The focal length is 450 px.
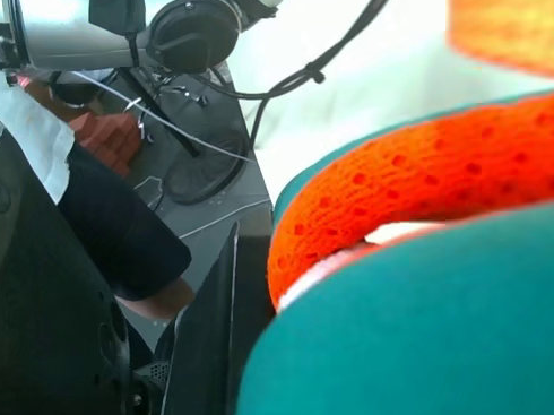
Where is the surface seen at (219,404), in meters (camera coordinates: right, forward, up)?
(-0.008, 0.063, -0.027)

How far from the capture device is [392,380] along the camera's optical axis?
2.00 inches

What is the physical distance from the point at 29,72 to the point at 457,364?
1.161 feet

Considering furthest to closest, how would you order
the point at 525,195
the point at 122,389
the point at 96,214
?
the point at 96,214, the point at 122,389, the point at 525,195

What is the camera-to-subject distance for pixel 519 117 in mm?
68

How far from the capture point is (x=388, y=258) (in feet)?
0.196

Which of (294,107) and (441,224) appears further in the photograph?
(294,107)

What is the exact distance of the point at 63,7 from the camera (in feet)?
0.929

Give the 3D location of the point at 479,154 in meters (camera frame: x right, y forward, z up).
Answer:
(0.031, 0.068, 0.008)

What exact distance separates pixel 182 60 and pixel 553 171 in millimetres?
276

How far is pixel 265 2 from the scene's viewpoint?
0.295 metres

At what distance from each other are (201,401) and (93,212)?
0.609 m

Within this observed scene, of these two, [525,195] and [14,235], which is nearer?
[525,195]

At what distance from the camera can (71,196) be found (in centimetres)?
58.9

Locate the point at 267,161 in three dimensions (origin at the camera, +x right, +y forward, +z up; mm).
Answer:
(-9, 408, 43)

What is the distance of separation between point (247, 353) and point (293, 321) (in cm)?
1.1

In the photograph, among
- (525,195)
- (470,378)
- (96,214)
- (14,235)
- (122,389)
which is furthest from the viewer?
(96,214)

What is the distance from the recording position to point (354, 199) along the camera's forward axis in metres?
0.066

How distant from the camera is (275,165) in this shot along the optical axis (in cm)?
39.9

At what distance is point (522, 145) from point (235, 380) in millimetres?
56

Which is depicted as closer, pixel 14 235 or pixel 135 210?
pixel 14 235

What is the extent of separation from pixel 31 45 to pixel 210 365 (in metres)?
0.303

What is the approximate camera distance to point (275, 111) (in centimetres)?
45.0
